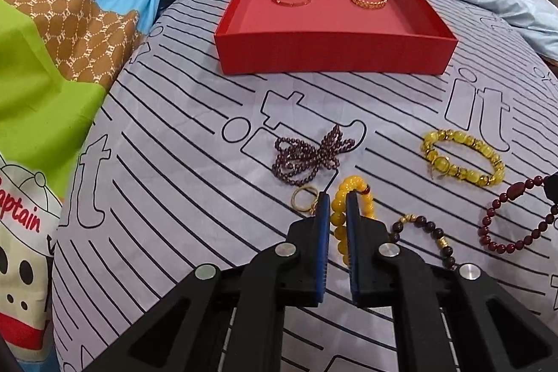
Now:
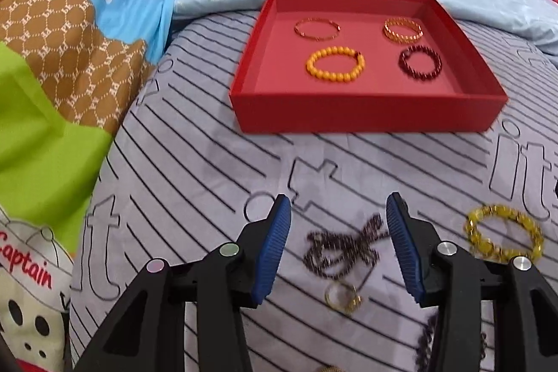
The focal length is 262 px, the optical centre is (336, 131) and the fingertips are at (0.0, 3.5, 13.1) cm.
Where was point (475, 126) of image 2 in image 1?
[431, 69]
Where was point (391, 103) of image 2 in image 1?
[349, 41]
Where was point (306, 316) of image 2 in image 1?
[274, 221]
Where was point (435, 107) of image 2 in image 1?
[390, 46]
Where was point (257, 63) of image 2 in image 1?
[238, 20]
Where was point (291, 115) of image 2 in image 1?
[266, 53]
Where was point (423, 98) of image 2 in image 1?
[379, 35]
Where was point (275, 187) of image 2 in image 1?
[250, 112]
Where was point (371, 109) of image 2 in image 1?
[333, 47]
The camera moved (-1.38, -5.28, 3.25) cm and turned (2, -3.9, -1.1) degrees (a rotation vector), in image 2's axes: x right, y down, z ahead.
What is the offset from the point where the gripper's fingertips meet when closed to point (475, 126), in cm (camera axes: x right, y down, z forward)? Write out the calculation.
Match in image 1: (431, 69)
Lens distortion: too large to triangulate
Estimated depth ≈ 23.0 cm
Right of the camera ≈ 13.5 cm
Down from the camera ≈ -0.4 cm
Offset = (right, down, depth) - fingertips = (13.5, -0.4, 23.0) - (0.0, 3.5, 13.1) = (13.5, -3.9, 9.9) cm
Between the fingers? no
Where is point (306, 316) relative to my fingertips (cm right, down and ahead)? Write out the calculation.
Match in image 1: (274, 221)
Lens distortion: too large to triangulate
Estimated depth ≈ 13.7 cm
Right of the camera ≈ -2.0 cm
Down from the camera ≈ 12.0 cm
Offset = (right, down, depth) - fingertips = (-2.0, 12.0, 13.7) - (0.0, 3.5, 13.1) = (-2.0, 8.5, 0.6) cm
Between the fingers? no
